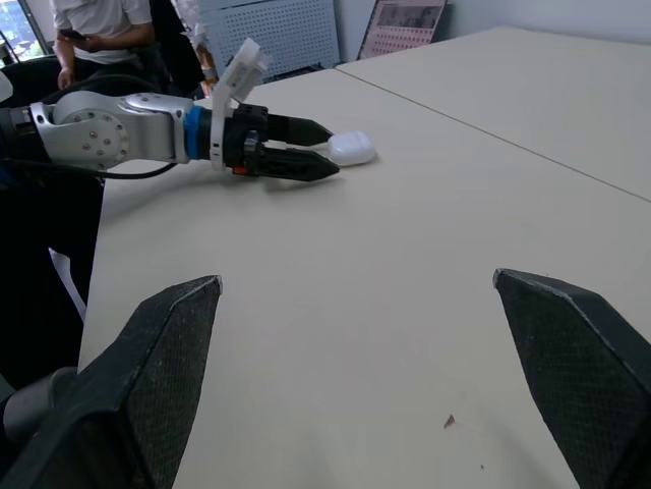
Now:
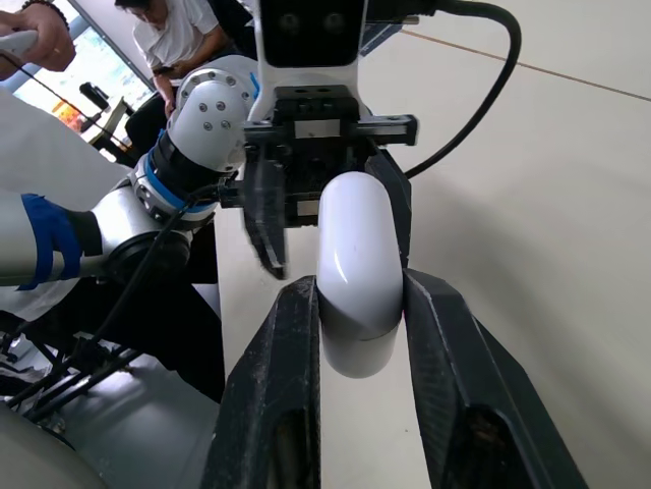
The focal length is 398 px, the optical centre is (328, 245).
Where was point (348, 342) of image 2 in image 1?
moved
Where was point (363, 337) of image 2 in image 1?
moved
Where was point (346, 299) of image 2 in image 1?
moved
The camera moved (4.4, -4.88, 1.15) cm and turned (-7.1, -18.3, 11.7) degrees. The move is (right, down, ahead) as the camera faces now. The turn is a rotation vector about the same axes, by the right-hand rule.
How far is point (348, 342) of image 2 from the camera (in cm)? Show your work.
Same point in image 1: it moved, so can't triangulate
Estimated depth ≈ 9.0 cm
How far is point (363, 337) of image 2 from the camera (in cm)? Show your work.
Same point in image 1: it moved, so can't triangulate
Estimated depth ≈ 8.8 cm
